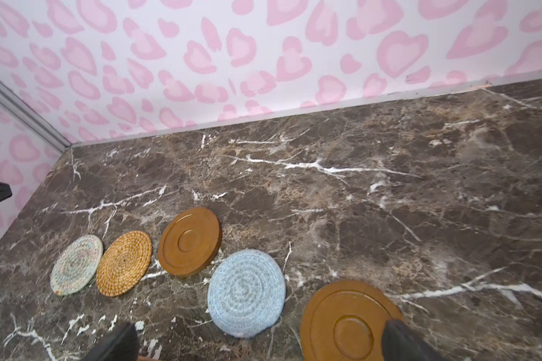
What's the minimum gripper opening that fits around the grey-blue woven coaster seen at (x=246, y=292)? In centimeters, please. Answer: 10.7 centimeters
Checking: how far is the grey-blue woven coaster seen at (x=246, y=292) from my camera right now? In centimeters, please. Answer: 33.2 centimeters
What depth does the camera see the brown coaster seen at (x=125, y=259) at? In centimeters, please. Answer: 43.0 centimeters
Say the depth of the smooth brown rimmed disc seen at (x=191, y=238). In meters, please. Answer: 0.406 meters
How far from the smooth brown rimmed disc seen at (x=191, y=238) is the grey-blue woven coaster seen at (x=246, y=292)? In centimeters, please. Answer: 12.9 centimeters
